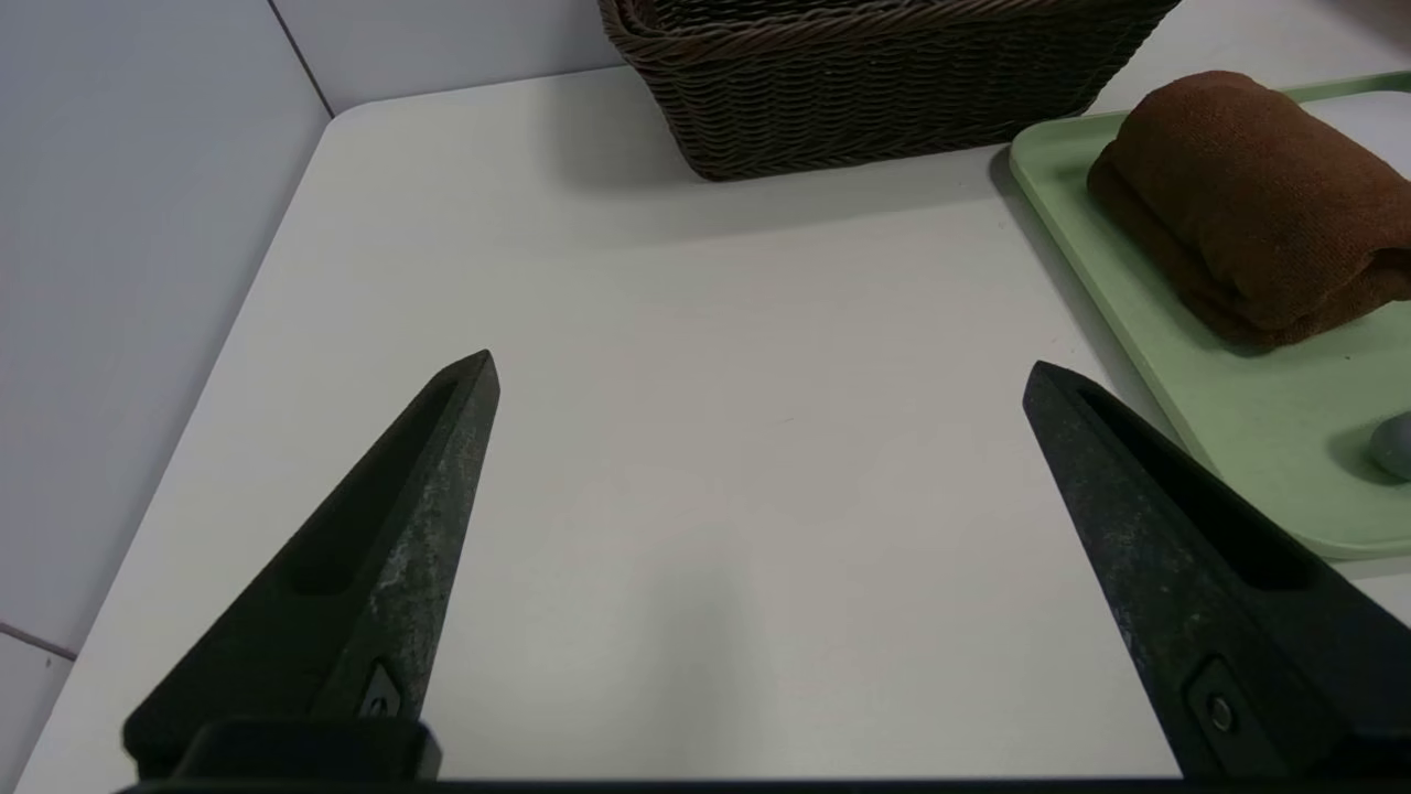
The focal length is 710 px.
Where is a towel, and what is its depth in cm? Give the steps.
Pixel: (1256, 204)
Opposite edges: (1123, 122), (1382, 306)
Apparent span = sqrt((1382 - 1123)**2 + (306 - 122)**2) = 318 px
Actual span ~ 13.0 cm
Distance from the camera = focal length * actual span / apparent span = 710 * 13.0 / 318 = 29.0 cm
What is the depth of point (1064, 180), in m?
0.374
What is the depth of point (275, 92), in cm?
45.3
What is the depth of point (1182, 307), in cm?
31.3
